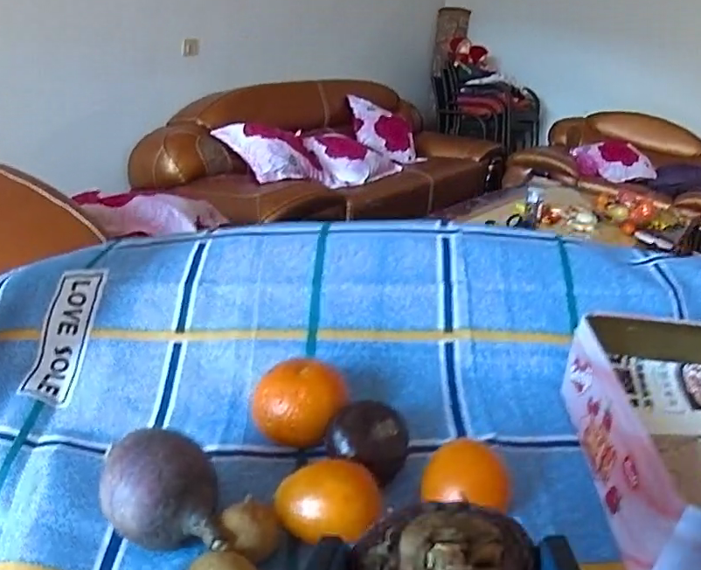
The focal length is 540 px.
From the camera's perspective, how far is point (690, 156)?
3.117 meters

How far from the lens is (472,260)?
331mm

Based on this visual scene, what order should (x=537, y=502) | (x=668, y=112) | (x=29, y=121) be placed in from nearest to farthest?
(x=537, y=502) → (x=29, y=121) → (x=668, y=112)

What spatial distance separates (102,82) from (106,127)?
213 millimetres

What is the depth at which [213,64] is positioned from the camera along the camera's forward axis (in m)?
2.610

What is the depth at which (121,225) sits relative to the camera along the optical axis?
127.1 centimetres

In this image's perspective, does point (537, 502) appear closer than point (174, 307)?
Yes

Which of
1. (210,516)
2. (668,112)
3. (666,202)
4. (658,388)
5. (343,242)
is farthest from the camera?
(668,112)

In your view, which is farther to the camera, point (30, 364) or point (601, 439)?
point (30, 364)

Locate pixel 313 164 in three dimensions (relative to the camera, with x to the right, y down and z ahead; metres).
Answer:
(-0.174, -0.536, 2.339)

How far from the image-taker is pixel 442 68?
12.932 feet

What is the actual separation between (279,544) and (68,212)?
98.3 cm

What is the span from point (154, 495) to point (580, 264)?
0.943 feet

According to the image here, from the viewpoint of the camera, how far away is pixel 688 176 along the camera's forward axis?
292.1cm

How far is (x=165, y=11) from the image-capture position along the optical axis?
7.486 ft

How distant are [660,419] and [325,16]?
135.68 inches

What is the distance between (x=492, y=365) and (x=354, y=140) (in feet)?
9.005

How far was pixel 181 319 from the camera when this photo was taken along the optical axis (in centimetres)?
30.9

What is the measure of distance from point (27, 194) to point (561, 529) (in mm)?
1127

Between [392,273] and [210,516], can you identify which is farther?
[392,273]

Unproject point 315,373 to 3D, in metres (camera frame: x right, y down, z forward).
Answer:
(-0.016, 0.041, 0.246)

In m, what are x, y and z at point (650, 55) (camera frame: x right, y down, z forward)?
(2.165, -1.938, 3.435)

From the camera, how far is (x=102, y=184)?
2.280 meters
